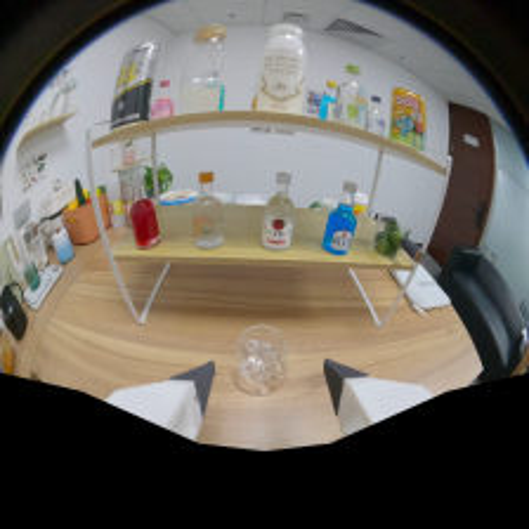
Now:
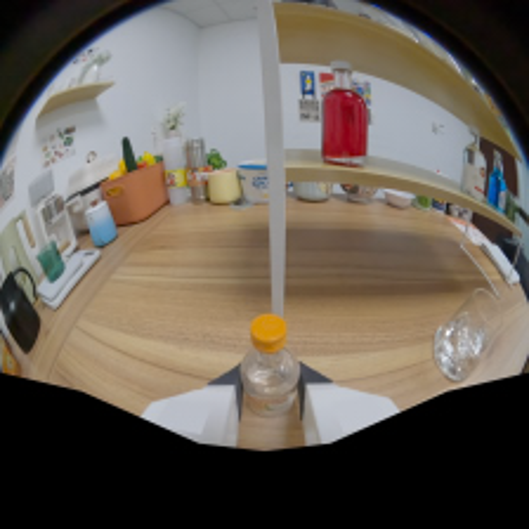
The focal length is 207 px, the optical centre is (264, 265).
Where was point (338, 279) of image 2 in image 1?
[187, 301]
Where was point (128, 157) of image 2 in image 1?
[79, 194]
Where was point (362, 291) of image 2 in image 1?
[198, 311]
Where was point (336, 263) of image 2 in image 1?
[193, 288]
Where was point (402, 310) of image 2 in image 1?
[221, 328]
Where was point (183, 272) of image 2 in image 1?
[105, 290]
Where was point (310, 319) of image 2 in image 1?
[157, 326]
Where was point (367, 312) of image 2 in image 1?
[193, 326]
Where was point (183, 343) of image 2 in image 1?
[97, 332]
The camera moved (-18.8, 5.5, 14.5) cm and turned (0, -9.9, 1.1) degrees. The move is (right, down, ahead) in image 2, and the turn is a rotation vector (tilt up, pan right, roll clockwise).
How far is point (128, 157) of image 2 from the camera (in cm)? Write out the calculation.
Match in image 1: (79, 194)
Lens distortion: too large to triangulate
Estimated depth ≈ 38.9 cm
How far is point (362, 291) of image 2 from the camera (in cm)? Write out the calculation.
Match in image 1: (198, 311)
Lens distortion: too large to triangulate
Estimated depth ≈ 25.1 cm
